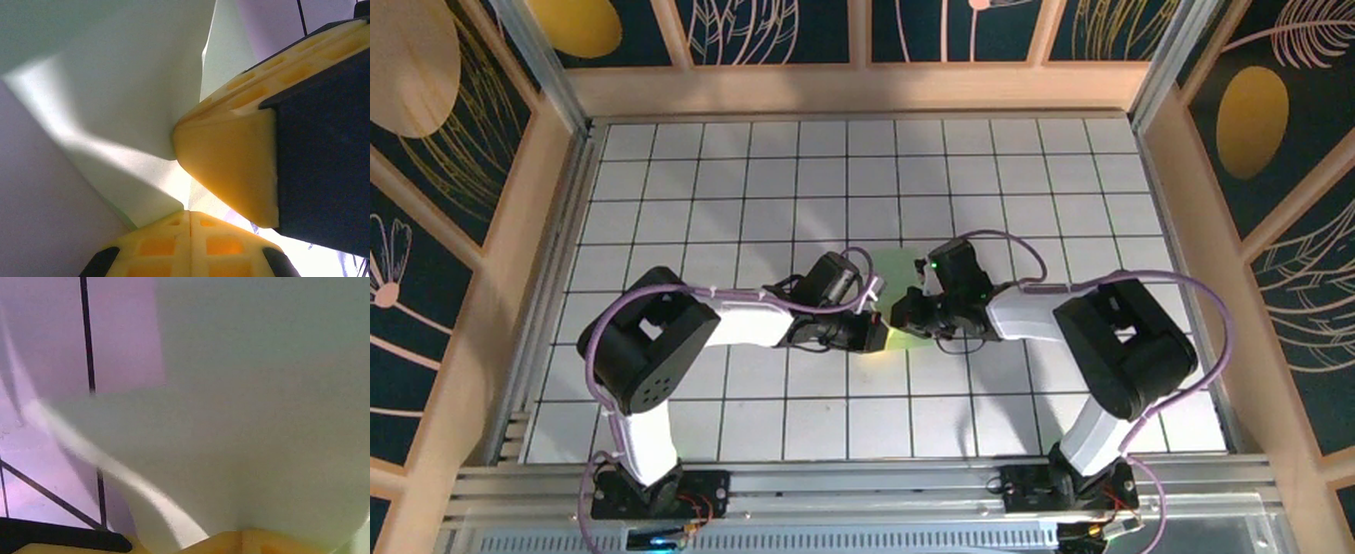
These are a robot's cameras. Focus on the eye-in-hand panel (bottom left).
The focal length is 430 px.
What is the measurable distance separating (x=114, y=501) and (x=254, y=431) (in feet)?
0.242

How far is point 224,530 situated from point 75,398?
3.06 inches

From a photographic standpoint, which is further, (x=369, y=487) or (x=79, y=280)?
(x=79, y=280)

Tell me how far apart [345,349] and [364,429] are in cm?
1.5

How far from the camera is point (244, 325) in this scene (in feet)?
0.300

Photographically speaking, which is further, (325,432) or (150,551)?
(150,551)

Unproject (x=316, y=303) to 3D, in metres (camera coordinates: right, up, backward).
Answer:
(0.025, 0.021, -0.078)

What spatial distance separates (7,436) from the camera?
0.710ft

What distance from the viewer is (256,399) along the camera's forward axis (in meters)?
0.092

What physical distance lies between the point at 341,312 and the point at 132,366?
0.221 feet

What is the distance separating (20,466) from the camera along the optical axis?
8.39 inches

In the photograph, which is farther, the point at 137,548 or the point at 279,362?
the point at 137,548

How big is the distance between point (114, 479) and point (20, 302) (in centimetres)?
8.3

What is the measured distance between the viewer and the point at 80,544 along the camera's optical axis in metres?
0.118

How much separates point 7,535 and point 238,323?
0.079 metres

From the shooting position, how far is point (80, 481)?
0.548 feet

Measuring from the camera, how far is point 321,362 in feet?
0.260

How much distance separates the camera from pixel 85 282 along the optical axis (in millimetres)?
136

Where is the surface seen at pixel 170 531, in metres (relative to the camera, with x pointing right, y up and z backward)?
(-0.004, -0.033, -0.124)

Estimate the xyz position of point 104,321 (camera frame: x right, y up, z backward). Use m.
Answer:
(-0.024, 0.029, -0.132)

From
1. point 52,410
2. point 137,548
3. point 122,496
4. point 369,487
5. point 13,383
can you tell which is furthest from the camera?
point 13,383

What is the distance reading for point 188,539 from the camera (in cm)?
11.9

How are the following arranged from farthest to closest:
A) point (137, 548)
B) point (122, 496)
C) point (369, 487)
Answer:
point (122, 496) > point (137, 548) > point (369, 487)
